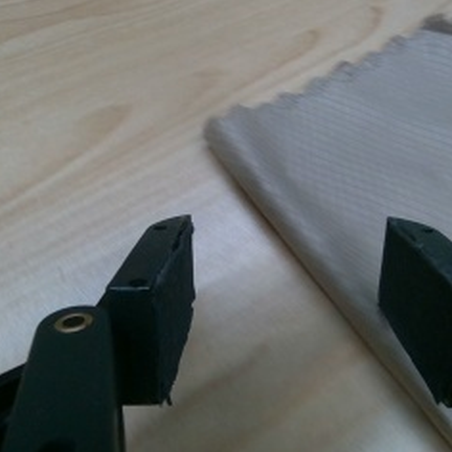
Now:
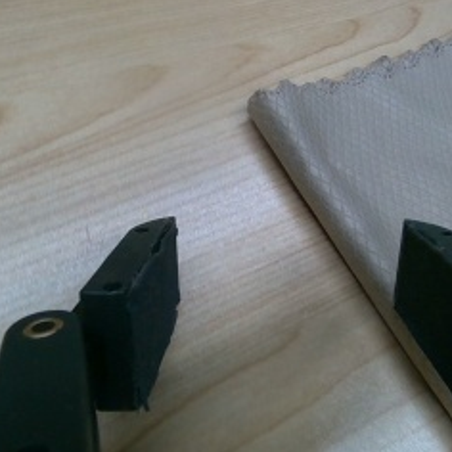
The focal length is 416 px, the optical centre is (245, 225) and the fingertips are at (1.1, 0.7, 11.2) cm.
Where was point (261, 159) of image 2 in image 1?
[222, 183]
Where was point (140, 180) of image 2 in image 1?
[108, 217]
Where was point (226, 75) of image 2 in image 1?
[187, 105]
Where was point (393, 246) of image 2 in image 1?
[358, 251]
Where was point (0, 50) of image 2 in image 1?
out of view
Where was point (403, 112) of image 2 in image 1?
[366, 114]
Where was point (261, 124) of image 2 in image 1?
[218, 149]
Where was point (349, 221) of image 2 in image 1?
[309, 232]
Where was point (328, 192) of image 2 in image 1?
[285, 207]
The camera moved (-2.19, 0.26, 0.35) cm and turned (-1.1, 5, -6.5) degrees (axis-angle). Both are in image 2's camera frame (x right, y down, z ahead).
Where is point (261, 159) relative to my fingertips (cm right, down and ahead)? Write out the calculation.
Same point in image 1: (222, 183)
Lens distortion: small
With the camera's turn undone = (222, 183) rotated by (1.1, -5, 6.5) degrees = (191, 170)
Shift in x = 191 - 261 = -70 px
Pixels from centre = 191 - 245 = -54 px
Depth = (focal length × move right - pixels from centre × move ahead) / shift = (416 × (-2.19) - (-54) × 0.35) / (-70) = (-911.04 - (-18.9)) / (-70) = -892.14 / (-70) = 12.7 cm
Right of the camera = (x - centre x) × depth / focal length = (261 - 245) × 12.7 / 416 = 0.5 cm
Down from the camera = (y - centre y) × depth / focal length = (159 - 225) × 12.7 / 416 = -2.0 cm
Offset = (right, down, depth) - fingertips = (0.5, -2.0, 12.7) - (1.1, 0.7, 11.2) = (-0.6, -2.7, 1.5) cm
Would the fingertips close on that exact spot? no
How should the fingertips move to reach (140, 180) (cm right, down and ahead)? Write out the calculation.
Same point in image 1: (108, 217)
Lens distortion: small
With the camera's turn undone = (108, 217) rotated by (1.1, -5, 6.5) degrees = (69, 191)
Shift in x = 69 - 140 = -71 px
Pixels from centre = 69 - 245 = -176 px
Depth = (focal length × move right - pixels from centre × move ahead) / shift = (416 × (-2.19) - (-176) × 0.35) / (-71) = (-911.04 - (-61.6)) / (-71) = -849.44 / (-71) = 12.0 cm
Right of the camera = (x - centre x) × depth / focal length = (140 - 245) × 12.0 / 416 = -3.0 cm
Down from the camera = (y - centre y) × depth / focal length = (180 - 225) × 12.0 / 416 = -1.3 cm
Offset = (right, down, depth) - fingertips = (-3.0, -1.3, 12.0) - (1.1, 0.7, 11.2) = (-4.1, -2.0, 0.8) cm
Would the fingertips close on that exact spot? maybe
